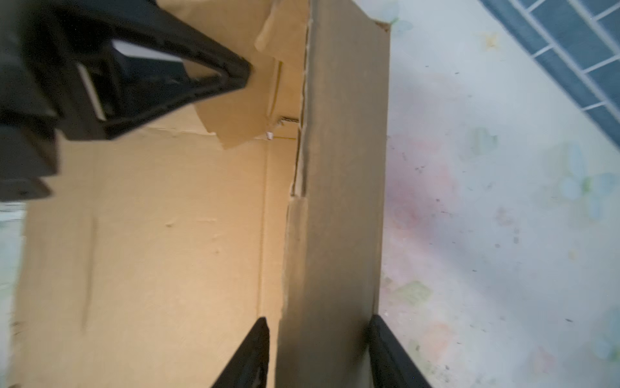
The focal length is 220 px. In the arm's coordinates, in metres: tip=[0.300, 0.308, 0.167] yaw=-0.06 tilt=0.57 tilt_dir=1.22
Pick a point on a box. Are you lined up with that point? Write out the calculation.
Box: at (192, 232)
Going straight down, the gripper lands at: (312, 328)
Error right in the picture ≈ -0.099 m
Error up in the picture ≈ 0.032 m
Picture right, in the arm's axes = (cos(yaw), sin(yaw)) = (cos(-0.06), sin(-0.06)) = (0.998, -0.060)
Picture up, in the arm's axes = (-sin(yaw), cos(yaw)) = (0.060, 0.998)
Move = error right × picture right + error up × picture up = -0.099 × (0.998, -0.060) + 0.032 × (0.060, 0.998) = (-0.097, 0.038) m
Target = tip + move = (0.300, 0.308) + (-0.097, 0.038) = (0.203, 0.346) m
Length of the move = √((-0.097)² + 0.038²) = 0.104 m
Lined up (within 0.02 m)? 0.104 ≥ 0.02, so no
